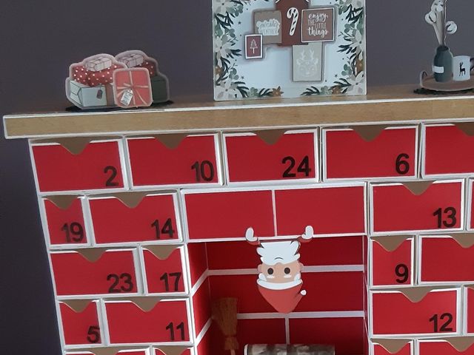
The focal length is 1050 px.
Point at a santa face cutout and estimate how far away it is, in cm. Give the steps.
Position in the image: (280, 270)
Edge pixels: (278, 240), (284, 312)
Apparent span = sqrt((284 - 278)^2 + (312 - 240)^2) = 72 px
Actual span: about 6.3 cm
Depth = focal length * actual span / apparent span = 1050 * 6.3 / 72 = 91.9 cm
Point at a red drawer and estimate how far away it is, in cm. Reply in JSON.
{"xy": [471, 148], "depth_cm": 85.1}
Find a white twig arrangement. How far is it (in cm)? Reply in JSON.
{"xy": [441, 12], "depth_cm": 87.7}
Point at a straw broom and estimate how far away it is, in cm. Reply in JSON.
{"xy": [229, 333], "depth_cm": 96.8}
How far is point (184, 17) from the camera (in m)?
0.98
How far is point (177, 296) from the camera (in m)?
0.91
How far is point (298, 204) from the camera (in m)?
0.88
